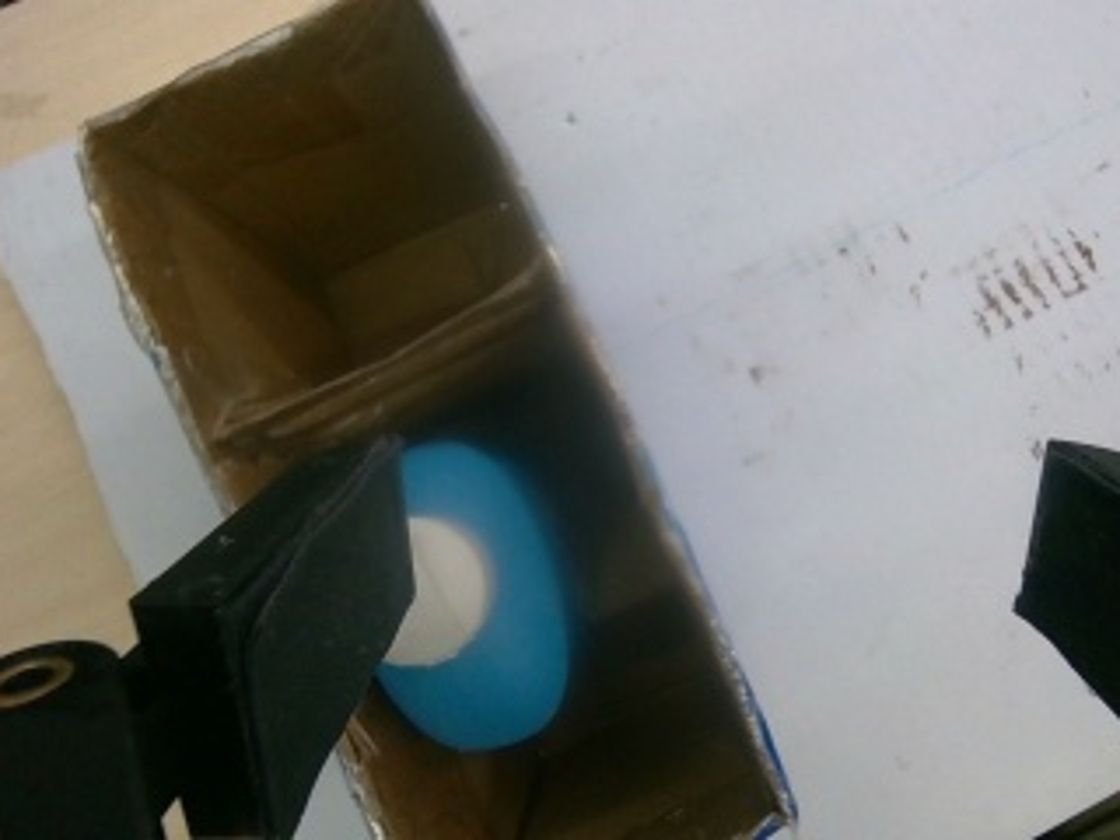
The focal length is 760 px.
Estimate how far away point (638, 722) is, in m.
0.332
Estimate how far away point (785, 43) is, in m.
0.384
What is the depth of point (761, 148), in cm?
37.9
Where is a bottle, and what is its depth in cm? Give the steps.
Position in the image: (502, 607)
Endpoints: (466, 751), (500, 455)
Apparent span = sqrt((500 - 466)^2 + (751 - 455)^2) = 298 px
Physical span: about 7.9 cm
Depth = focal length * physical span / apparent span = 760 * 7.9 / 298 = 20.1 cm
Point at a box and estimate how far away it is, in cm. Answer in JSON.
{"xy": [320, 264], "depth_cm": 34.1}
